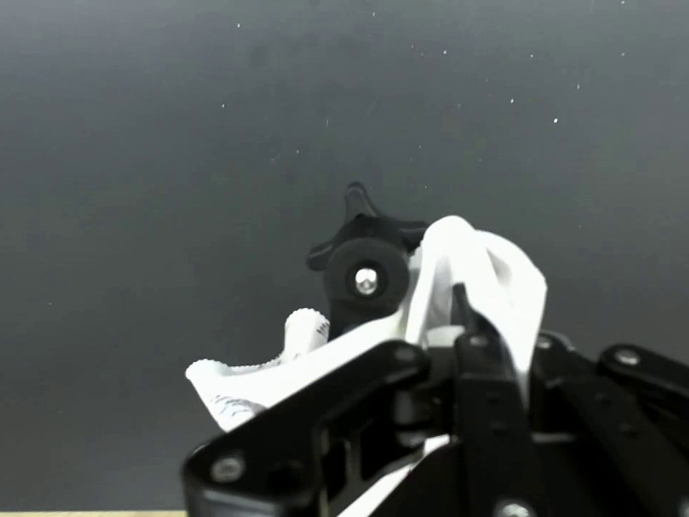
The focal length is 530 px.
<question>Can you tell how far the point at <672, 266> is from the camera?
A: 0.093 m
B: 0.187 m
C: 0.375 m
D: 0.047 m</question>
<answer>C</answer>
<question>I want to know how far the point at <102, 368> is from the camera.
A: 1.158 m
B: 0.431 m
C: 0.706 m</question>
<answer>B</answer>
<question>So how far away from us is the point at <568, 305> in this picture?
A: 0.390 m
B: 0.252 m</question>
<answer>A</answer>
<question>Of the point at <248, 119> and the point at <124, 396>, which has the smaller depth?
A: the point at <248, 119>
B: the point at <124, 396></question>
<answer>A</answer>
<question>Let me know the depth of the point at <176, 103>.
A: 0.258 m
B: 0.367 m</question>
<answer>B</answer>
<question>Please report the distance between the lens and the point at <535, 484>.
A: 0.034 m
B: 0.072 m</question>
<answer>B</answer>
